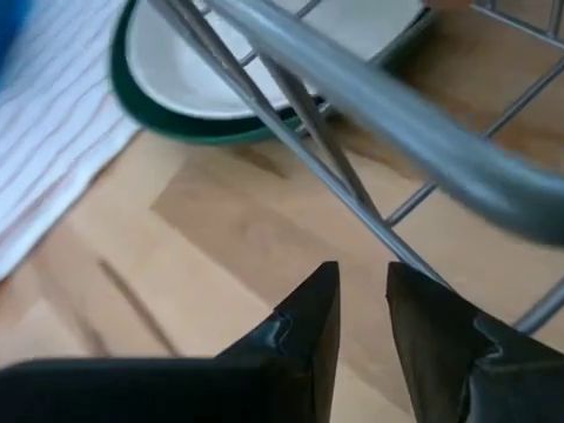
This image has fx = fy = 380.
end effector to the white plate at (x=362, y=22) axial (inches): 6.8
